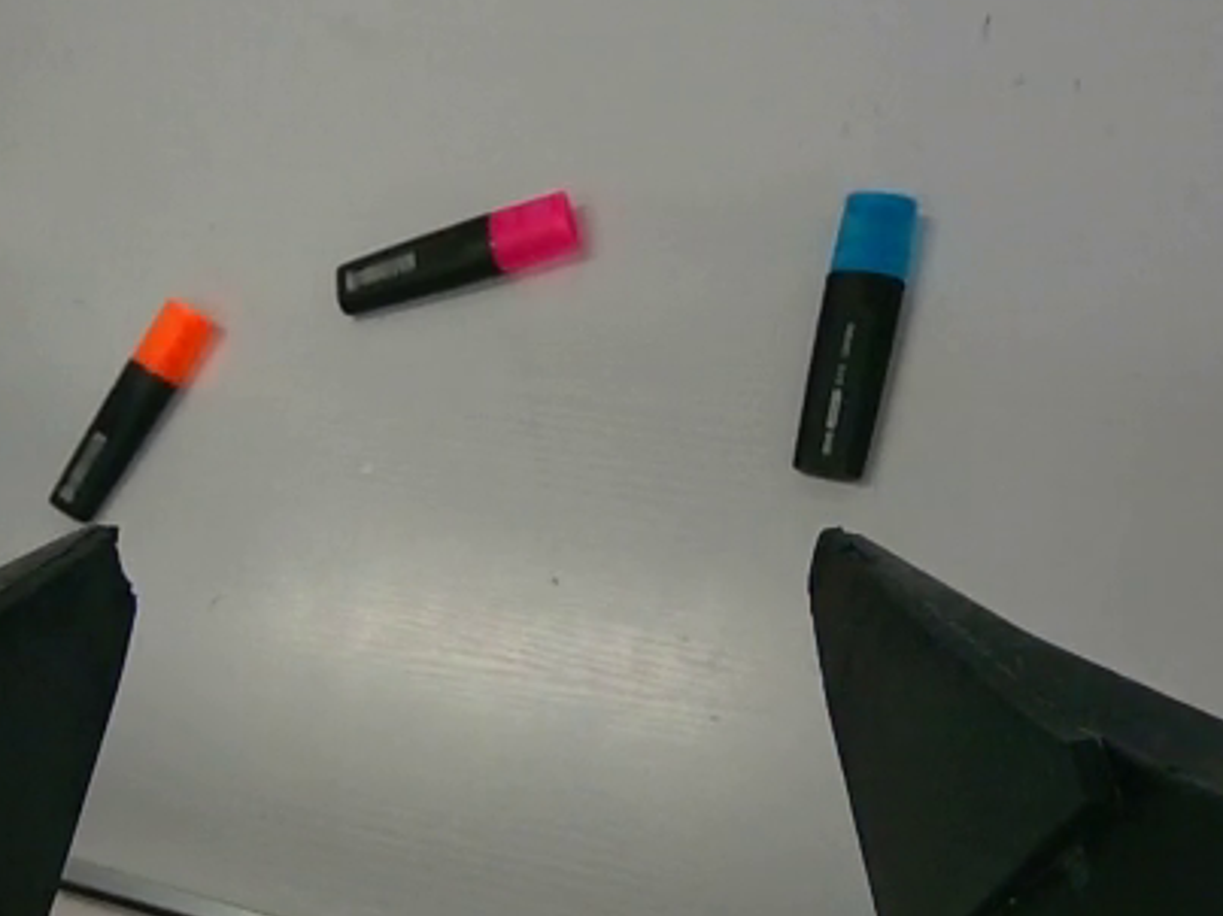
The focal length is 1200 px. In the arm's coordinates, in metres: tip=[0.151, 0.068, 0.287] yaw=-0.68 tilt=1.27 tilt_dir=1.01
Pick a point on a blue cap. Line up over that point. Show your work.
Blue cap: at (881, 222)
Spot straight below the gripper: (809, 756)
Gap right in the image ≈ 0.043 m
Gap up in the image ≈ 0.180 m
Image right, in the arm's axes = (cos(yaw), sin(yaw)) = (cos(-0.68), sin(-0.68)) = (0.778, -0.629)
Image up, in the arm's axes = (-sin(yaw), cos(yaw)) = (0.629, 0.778)
Move = gap right × image right + gap up × image up = 0.043 × (0.778, -0.629) + 0.180 × (0.629, 0.778) = (0.147, 0.113) m
Target = tip + move = (0.151, 0.068) + (0.147, 0.113) = (0.298, 0.181) m
Distance to move = √(0.147² + 0.113²) = 0.185 m
Already lined up (within 0.02 m)? 0.185 ≥ 0.02, so no
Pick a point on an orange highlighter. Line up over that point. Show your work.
Orange highlighter: at (177, 338)
Spot straight below the gripper: (809, 756)
Gap right in the image ≈ -0.254 m
Gap up in the image ≈ 0.183 m
Image right, in the arm's axes = (cos(yaw), sin(yaw)) = (cos(-0.68), sin(-0.68)) = (0.778, -0.629)
Image up, in the arm's axes = (-sin(yaw), cos(yaw)) = (0.629, 0.778)
Move = gap right × image right + gap up × image up = -0.254 × (0.778, -0.629) + 0.183 × (0.629, 0.778) = (-0.083, 0.302) m
Target = tip + move = (0.151, 0.068) + (-0.083, 0.302) = (0.068, 0.370) m
Distance to move = √((-0.083)² + 0.302²) = 0.313 m
Already lined up (within 0.02 m)? 0.313 ≥ 0.02, so no
